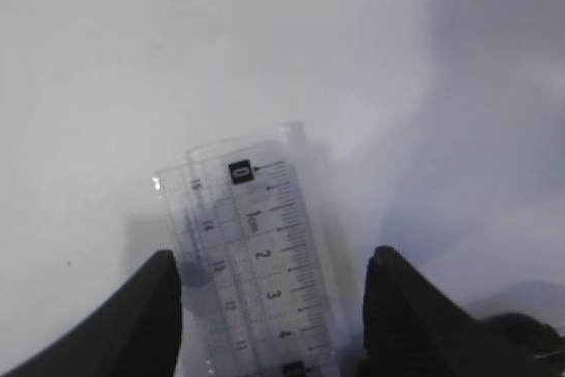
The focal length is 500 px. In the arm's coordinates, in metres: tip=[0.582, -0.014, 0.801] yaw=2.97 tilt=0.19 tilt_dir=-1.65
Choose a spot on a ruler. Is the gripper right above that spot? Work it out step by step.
Ruler: at (237, 223)
Spot straight below the gripper: (270, 250)
Offset right in the picture ≈ -0.009 m
Offset up in the picture ≈ 0.007 m
Picture right, in the arm's axes = (cos(yaw), sin(yaw)) = (cos(2.97), sin(2.97)) = (-0.985, 0.171)
Picture up, in the arm's axes = (-sin(yaw), cos(yaw)) = (-0.171, -0.985)
Move = offset right × picture right + offset up × picture up = -0.009 × (-0.985, 0.171) + 0.007 × (-0.171, -0.985) = (0.008, -0.008) m
Target = tip + move = (0.582, -0.014) + (0.008, -0.008) = (0.590, -0.022) m
Distance to move = √(0.008² + (-0.008)²) = 0.011 m
Lined up (within 0.02 m)? 0.011 < 0.02, so yes
